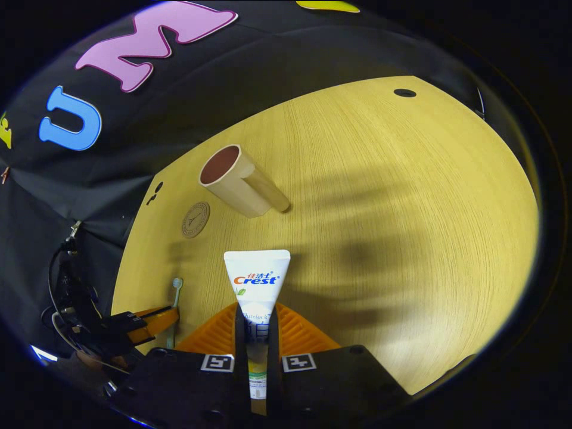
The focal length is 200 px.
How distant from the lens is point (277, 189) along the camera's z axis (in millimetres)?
214

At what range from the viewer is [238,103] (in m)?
0.439

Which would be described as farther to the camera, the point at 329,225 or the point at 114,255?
the point at 114,255

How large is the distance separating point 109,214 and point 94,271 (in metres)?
0.391

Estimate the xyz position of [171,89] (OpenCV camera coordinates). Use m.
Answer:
(-0.272, -0.379, 0.326)

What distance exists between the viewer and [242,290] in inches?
4.55

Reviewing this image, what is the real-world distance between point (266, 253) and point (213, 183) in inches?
5.26

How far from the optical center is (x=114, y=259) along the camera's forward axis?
69.3cm

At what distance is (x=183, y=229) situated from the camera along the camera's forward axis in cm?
36.2

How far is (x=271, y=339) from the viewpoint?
0.286ft

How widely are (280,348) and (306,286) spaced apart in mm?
115

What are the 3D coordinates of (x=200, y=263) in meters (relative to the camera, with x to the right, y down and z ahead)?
(-0.140, 0.093, 0.287)

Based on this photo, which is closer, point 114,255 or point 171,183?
point 171,183

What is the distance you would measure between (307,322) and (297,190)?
0.197m

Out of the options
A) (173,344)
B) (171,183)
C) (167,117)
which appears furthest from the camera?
(171,183)

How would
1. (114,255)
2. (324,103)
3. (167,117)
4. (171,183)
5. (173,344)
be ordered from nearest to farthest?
(173,344) → (324,103) → (167,117) → (171,183) → (114,255)

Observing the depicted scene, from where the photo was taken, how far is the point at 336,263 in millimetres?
190

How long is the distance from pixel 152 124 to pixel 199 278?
1.760 ft

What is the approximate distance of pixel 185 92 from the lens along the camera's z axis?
351 mm

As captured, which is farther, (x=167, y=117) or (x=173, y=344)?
(x=167, y=117)

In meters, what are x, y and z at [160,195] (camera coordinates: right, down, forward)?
(-0.423, -0.079, 0.549)

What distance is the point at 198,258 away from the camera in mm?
296

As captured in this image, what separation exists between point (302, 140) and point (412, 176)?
203 millimetres
